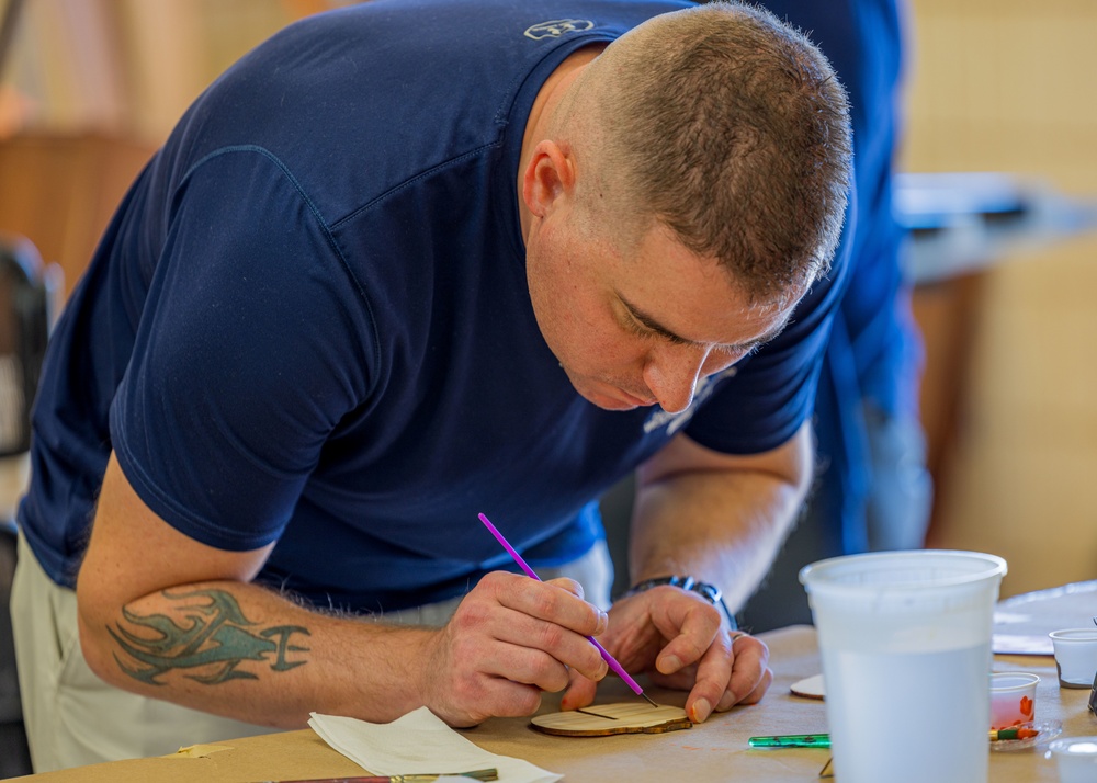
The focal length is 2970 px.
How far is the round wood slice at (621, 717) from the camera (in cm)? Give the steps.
Opposite edges: (529, 724), (687, 715)
Real size ≈ 11.8 cm
Apparent size = sqrt((687 - 529)^2 + (724 - 715)^2) = 158 px
Distance from the camera = focal length * real size / apparent size = 2970 * 11.8 / 158 = 221.8 cm
